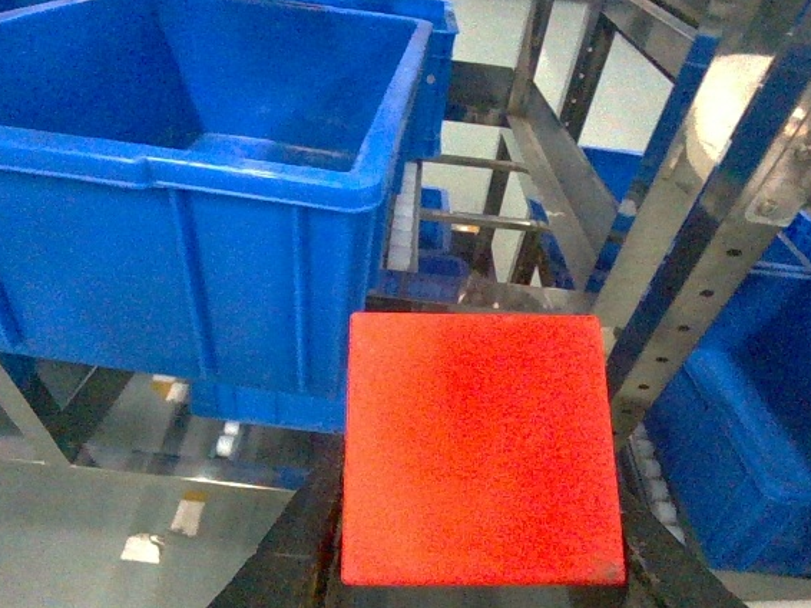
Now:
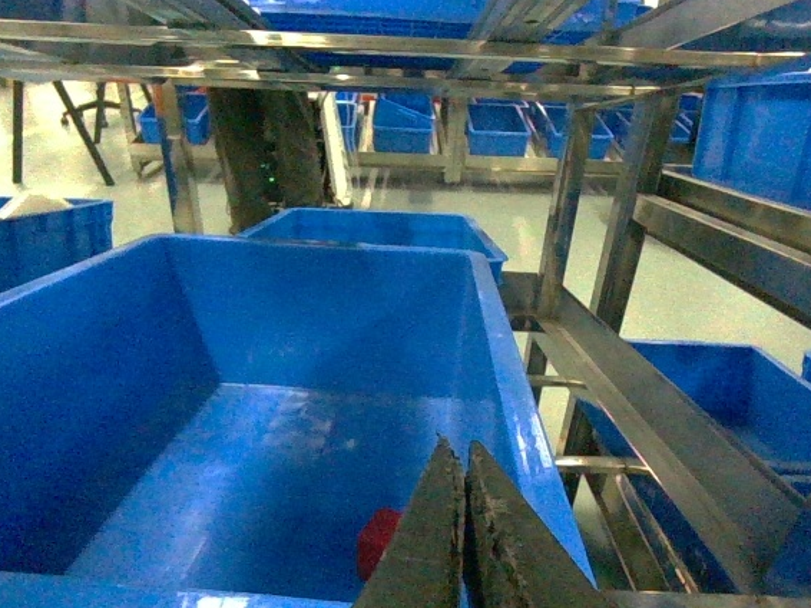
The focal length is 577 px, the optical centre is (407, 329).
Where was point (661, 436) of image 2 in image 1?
[572, 205]
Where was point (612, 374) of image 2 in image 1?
[553, 160]
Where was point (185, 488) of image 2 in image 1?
hidden
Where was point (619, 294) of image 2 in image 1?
[584, 94]
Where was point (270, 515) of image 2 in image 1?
hidden
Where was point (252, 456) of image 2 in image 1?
hidden
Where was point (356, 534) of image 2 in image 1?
hidden
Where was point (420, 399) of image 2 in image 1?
hidden
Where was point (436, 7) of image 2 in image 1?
out of view
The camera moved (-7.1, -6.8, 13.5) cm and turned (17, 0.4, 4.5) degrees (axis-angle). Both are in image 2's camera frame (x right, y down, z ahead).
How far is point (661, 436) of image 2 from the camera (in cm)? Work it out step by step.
Same point in image 1: (572, 205)
Lens distortion: small
Corrected for the turn = (572, 205) rotated by (-17, -0.4, -4.5) degrees = (561, 366)
Disparity in x = 561 - 661 = -100 px
Pixels from centre = 561 - 407 = 154 px
Depth = (focal length × move right - pixels from centre × move ahead) / disparity = (577 × (-7.1) - 154 × 13.5) / (-100) = (-4096.7 - 2079) / (-100) = -6175.7 / (-100) = 61.8 cm
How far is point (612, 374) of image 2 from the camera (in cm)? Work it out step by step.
Same point in image 1: (553, 160)
Lens distortion: small
Corrected for the turn = (553, 160) rotated by (-17, -0.4, -4.5) degrees = (536, 326)
Disparity in x = 536 - 612 = -76 px
Pixels from centre = 536 - 407 = 129 px
Depth = (focal length × move right - pixels from centre × move ahead) / disparity = (577 × (-7.1) - 129 × 13.5) / (-76) = (-4096.7 - 1741.5) / (-76) = -5838.2 / (-76) = 76.8 cm
